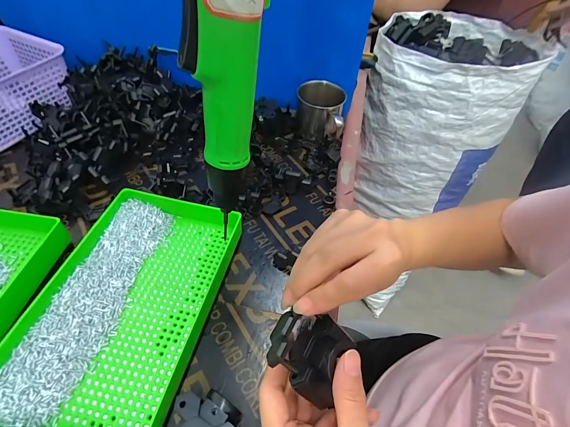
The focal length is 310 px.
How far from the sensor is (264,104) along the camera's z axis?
0.501 m

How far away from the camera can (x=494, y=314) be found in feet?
3.270

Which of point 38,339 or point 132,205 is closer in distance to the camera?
point 38,339

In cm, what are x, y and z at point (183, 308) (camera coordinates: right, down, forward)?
(-10.2, 9.7, 31.0)

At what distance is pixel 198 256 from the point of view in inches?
13.78

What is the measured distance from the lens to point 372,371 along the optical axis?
0.381m

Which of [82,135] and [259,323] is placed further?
[82,135]

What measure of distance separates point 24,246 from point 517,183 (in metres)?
2.387

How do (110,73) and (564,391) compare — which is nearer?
(564,391)

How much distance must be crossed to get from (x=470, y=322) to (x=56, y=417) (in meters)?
1.164

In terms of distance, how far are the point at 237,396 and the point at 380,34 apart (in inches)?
29.56

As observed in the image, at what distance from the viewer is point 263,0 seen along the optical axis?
168mm

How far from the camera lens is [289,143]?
1.645 feet

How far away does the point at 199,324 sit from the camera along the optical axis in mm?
304

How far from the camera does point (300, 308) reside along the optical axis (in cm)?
21.4

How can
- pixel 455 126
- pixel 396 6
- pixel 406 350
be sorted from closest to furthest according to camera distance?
pixel 406 350 → pixel 455 126 → pixel 396 6

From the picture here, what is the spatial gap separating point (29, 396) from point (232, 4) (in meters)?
0.320

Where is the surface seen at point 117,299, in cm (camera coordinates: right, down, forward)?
(-16.6, 8.7, 30.6)

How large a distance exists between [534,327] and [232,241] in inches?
11.72

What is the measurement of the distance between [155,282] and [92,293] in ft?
0.186

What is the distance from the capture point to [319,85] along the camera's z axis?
500 mm

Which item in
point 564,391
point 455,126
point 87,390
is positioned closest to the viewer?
point 564,391

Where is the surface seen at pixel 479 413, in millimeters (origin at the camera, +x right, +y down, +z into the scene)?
(155, 160, 226)
